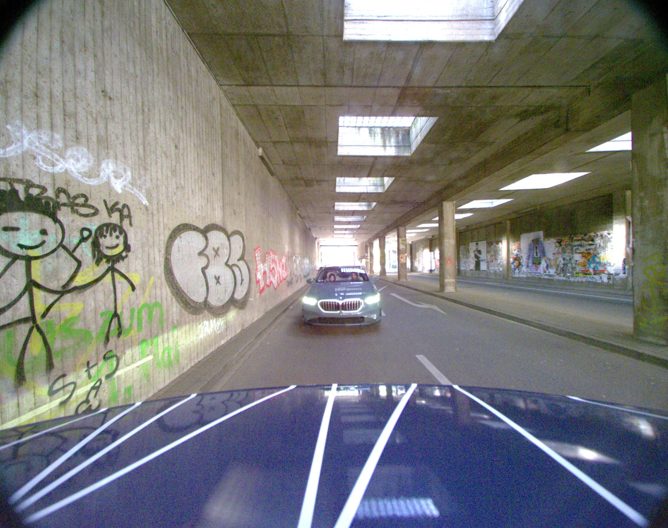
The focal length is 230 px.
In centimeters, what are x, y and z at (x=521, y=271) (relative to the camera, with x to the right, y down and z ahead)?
(1325, 35, 1670)

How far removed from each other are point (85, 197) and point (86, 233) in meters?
0.31

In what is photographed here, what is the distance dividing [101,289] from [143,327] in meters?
0.65

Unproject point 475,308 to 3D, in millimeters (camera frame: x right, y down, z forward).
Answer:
(4415, 1332, 7395)

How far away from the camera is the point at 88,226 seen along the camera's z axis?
2051mm

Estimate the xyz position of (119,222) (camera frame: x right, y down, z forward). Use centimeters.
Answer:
(-219, -45, 238)

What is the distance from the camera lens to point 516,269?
17139 mm

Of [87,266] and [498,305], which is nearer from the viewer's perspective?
[87,266]

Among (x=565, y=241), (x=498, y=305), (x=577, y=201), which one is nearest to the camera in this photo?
(x=498, y=305)

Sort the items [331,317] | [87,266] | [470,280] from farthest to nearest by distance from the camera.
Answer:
[470,280]
[331,317]
[87,266]

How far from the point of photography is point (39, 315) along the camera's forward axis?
5.60 ft

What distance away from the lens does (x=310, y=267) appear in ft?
71.8

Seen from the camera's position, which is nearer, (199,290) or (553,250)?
(199,290)

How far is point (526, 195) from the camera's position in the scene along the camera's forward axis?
38.5 ft

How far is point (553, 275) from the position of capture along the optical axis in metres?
14.2

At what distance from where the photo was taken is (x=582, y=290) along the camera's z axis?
458 inches

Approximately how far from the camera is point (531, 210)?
15317mm

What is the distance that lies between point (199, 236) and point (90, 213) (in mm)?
1722

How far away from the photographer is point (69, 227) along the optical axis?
75.2 inches

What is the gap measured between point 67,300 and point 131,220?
100cm

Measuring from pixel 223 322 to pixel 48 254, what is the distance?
116 inches

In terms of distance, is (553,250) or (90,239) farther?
(553,250)

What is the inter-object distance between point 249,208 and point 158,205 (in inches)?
128
